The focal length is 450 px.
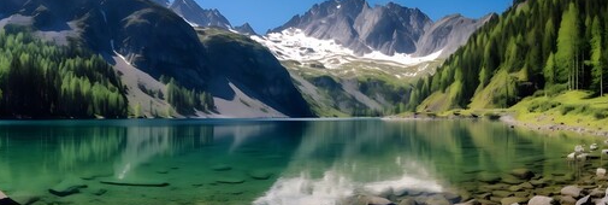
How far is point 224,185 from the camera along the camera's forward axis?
24.5 meters

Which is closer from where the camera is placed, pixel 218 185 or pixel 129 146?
pixel 218 185

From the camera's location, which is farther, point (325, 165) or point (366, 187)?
point (325, 165)

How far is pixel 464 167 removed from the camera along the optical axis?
108 feet

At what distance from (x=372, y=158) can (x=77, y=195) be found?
25.7m

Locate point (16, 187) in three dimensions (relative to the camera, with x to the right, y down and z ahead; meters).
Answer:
(-14.77, 4.35, 22.03)

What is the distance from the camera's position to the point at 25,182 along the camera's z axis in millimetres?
23660

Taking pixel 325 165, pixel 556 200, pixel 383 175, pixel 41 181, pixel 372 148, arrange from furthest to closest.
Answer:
pixel 372 148 > pixel 325 165 > pixel 383 175 > pixel 41 181 > pixel 556 200

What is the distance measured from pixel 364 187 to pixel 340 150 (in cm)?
2585

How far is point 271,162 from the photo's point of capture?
1463 inches

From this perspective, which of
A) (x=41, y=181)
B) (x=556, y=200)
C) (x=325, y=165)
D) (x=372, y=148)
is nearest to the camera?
(x=556, y=200)

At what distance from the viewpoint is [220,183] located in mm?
24948

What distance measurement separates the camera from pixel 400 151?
154ft

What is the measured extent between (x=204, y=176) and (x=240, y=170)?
381cm

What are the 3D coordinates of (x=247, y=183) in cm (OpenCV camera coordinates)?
(-321, 456, 2513)

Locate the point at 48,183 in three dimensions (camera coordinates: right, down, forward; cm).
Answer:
(-1378, 437, 2330)

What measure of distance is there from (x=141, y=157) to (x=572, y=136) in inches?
2082

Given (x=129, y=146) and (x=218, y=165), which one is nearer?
(x=218, y=165)

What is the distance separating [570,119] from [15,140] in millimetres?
88146

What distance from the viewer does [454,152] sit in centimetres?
4411

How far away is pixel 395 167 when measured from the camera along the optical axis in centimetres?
3347

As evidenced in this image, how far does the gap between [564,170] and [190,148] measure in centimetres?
3554

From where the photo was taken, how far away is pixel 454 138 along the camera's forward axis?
65.2 metres
